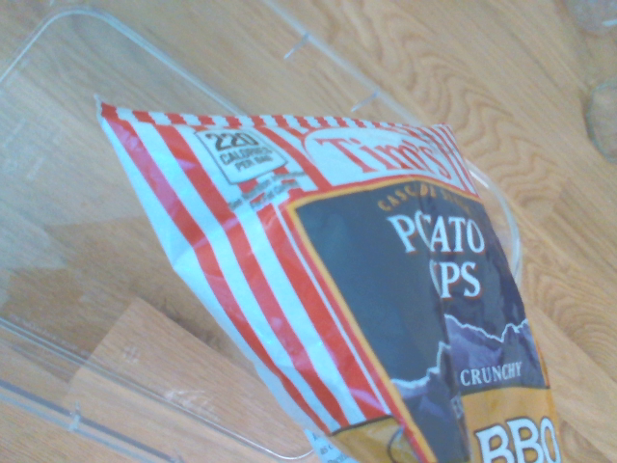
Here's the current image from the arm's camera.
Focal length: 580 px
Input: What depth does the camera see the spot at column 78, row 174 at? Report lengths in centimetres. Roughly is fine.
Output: The depth is 27 centimetres.
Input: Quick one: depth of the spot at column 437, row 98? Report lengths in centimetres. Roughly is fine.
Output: Maybe 38 centimetres.
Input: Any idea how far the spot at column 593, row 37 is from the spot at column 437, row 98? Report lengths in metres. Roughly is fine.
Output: It comes to 0.17 metres.
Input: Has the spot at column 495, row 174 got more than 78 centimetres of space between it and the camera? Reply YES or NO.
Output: NO
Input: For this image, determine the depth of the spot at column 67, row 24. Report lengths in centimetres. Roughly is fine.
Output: The depth is 28 centimetres.
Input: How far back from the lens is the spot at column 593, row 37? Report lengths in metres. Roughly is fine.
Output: 0.46 metres from the camera.
